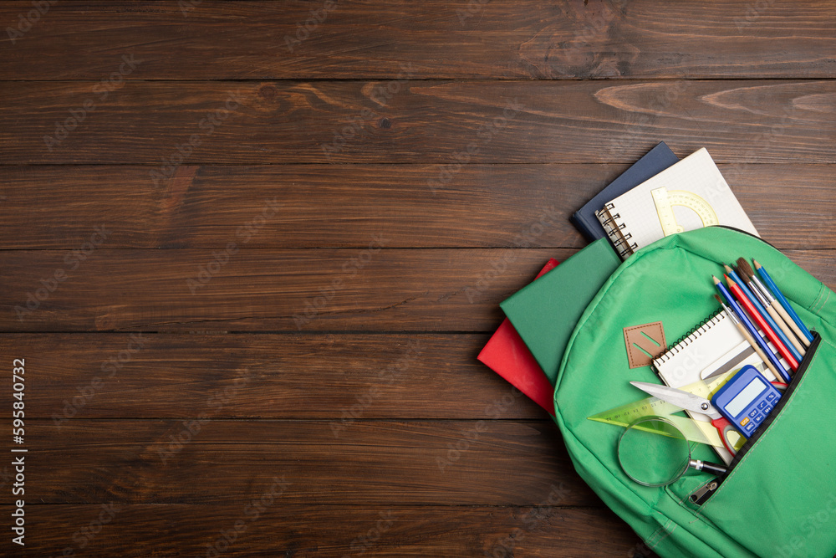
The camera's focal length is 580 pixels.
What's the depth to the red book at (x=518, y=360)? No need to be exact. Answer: 716mm
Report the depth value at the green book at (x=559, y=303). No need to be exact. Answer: 679mm
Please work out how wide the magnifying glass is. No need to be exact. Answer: 75mm
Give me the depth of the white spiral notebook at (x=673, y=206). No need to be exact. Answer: 710mm
